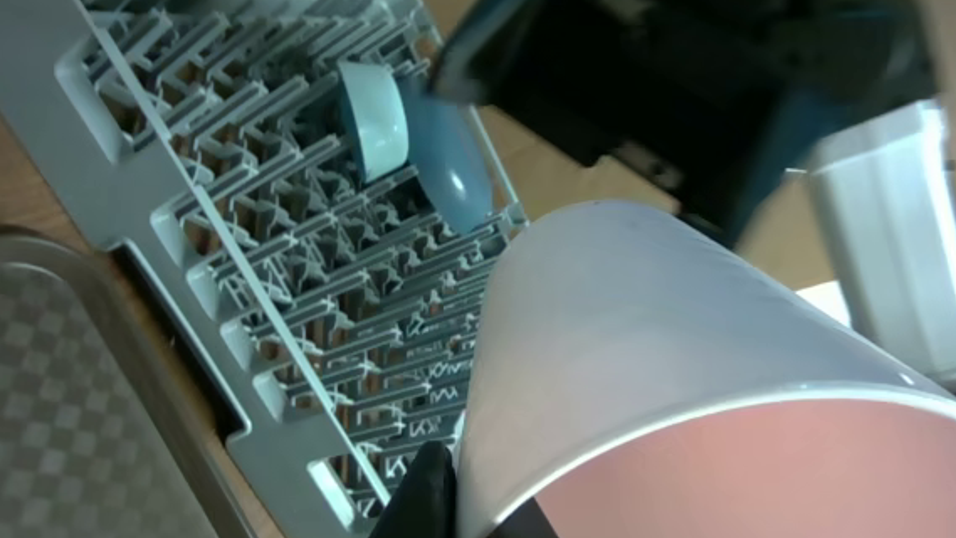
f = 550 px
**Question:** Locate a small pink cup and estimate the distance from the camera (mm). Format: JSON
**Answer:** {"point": [677, 358], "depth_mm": 61}

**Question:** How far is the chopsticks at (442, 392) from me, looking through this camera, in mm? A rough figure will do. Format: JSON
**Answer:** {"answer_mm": null}

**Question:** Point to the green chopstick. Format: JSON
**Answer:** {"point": null}

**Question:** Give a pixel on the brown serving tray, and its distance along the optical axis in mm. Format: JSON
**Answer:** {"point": [21, 411], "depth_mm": 290}

